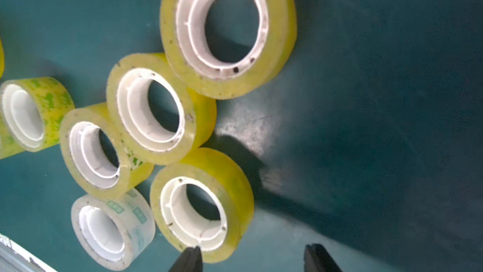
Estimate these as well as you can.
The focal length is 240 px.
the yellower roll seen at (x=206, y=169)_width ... 5 cm.
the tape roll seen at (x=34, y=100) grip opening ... 4 cm.
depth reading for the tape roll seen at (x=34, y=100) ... 13 cm.
